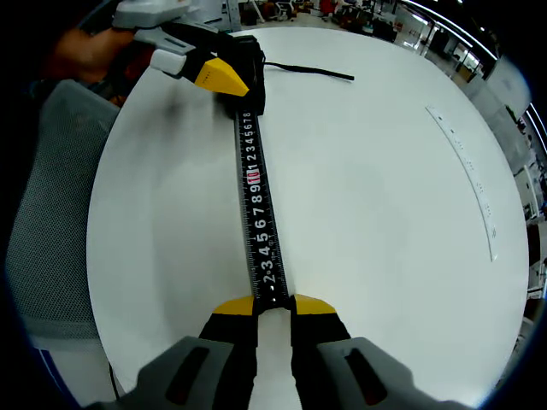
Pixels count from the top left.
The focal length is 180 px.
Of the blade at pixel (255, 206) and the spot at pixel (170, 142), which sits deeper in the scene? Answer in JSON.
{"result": "spot at pixel (170, 142)"}
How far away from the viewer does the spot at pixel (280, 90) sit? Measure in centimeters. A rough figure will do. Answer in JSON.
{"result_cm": 20}
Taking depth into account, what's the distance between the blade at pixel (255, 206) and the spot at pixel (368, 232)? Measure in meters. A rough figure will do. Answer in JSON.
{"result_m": 0.10}
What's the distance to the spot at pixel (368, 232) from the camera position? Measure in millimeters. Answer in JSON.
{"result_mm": 139}
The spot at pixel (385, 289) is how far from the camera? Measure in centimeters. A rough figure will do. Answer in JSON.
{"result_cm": 12}
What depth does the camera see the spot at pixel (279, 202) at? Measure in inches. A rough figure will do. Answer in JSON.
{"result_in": 6}
